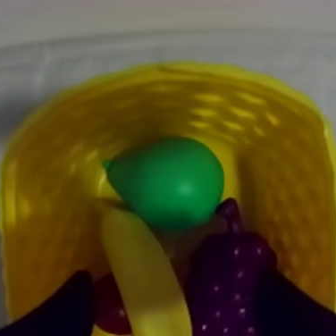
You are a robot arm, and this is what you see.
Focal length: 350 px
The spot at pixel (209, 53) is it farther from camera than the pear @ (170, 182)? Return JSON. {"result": true}
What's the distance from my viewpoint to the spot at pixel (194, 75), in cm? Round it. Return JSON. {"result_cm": 17}
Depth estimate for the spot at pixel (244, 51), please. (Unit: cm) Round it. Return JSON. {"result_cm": 28}
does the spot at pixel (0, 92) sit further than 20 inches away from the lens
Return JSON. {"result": false}
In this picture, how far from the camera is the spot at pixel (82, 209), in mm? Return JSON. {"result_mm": 241}
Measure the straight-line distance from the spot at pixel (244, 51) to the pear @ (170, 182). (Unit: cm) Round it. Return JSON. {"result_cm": 14}
